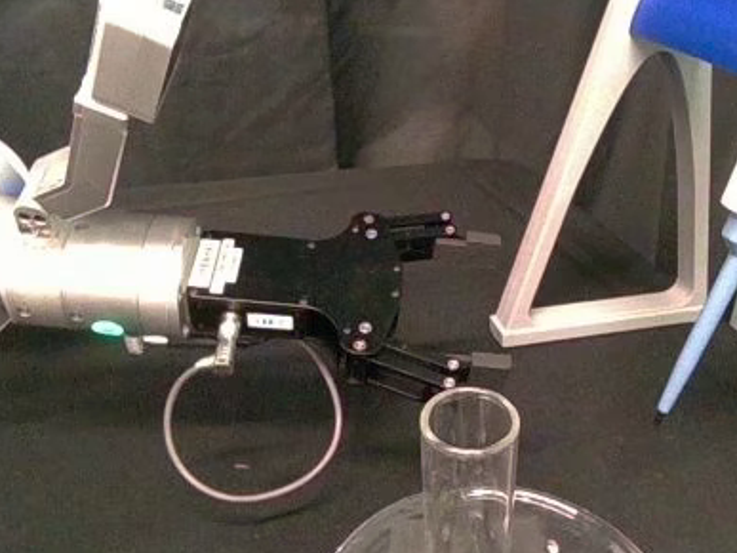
<question>Quick one: depth of the tube at (467, 510) in mm?</question>
<answer>131 millimeters.</answer>
